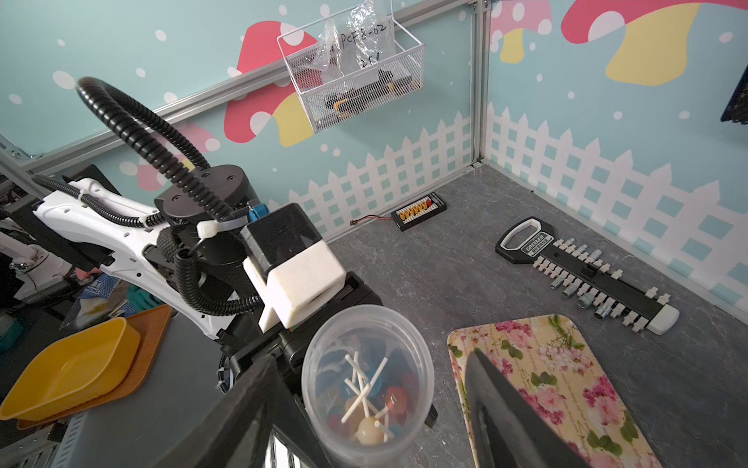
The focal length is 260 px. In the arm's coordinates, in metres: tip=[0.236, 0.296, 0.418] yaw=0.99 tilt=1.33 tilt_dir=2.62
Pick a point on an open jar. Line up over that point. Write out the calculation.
Open jar: pixel (421, 365)
Going straight down, the gripper lands at: (383, 401)
Gap right in the image ≈ 0.018 m
Gap up in the image ≈ 0.012 m
Image right, in the arm's axes = (cos(yaw), sin(yaw)) = (cos(0.99), sin(0.99)) = (0.549, 0.836)
Image up, in the arm's axes = (-sin(yaw), cos(yaw)) = (-0.836, 0.549)
Move = gap right · image right + gap up · image up = 0.018 · (0.549, 0.836) + 0.012 · (-0.836, 0.549) = (0.000, 0.022) m
Target = tip + move = (0.236, 0.296) + (0.000, 0.022) = (0.236, 0.318) m
Length of the move = √(0.000² + 0.022²) = 0.022 m
Lined up before moving (within 0.02 m)? 0.022 ≥ 0.02, so no
